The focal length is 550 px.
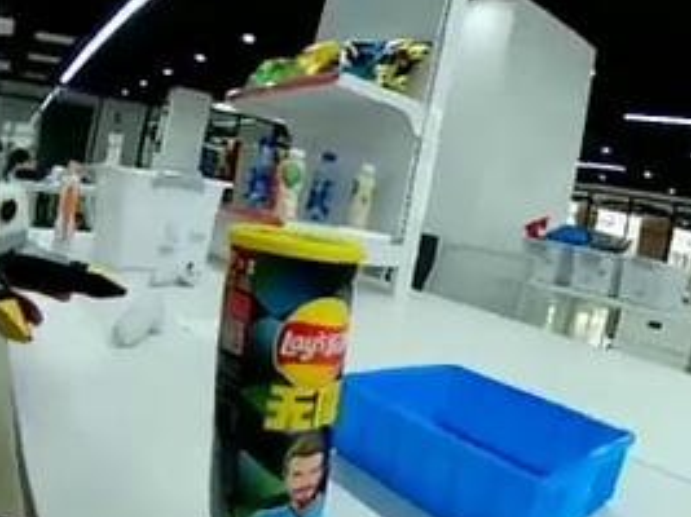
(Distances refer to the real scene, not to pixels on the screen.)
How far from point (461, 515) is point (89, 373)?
441 mm

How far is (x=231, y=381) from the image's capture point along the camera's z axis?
0.25m

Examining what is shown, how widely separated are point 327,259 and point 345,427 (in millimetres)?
276

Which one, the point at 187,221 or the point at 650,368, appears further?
the point at 187,221

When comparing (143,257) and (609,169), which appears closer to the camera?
(143,257)

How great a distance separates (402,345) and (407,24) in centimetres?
105.3

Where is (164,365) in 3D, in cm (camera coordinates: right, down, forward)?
(-23.1, 13.0, 65.5)

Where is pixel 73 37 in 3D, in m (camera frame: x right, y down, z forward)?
(-3.218, -2.509, 5.382)

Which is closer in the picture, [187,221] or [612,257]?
[187,221]

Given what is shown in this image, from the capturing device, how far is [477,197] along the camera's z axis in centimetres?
310.9

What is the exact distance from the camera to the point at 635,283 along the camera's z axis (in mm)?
2510

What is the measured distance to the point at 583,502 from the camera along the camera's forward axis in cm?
37.5

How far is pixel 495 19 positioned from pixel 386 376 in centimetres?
319.2

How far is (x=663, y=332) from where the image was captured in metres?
2.25

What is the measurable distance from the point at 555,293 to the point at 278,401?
2809 mm

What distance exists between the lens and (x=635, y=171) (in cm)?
524.7

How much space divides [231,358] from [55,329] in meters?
0.59

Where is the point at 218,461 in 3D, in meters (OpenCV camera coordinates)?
(-0.068, 0.101, 0.261)

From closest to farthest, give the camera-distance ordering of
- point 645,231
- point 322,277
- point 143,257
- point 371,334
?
point 322,277 → point 371,334 → point 143,257 → point 645,231

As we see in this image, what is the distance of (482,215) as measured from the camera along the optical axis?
316.0 cm

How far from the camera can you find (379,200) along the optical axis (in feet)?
5.03

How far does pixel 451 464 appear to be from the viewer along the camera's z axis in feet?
1.23

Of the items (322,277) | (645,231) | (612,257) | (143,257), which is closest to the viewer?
(322,277)
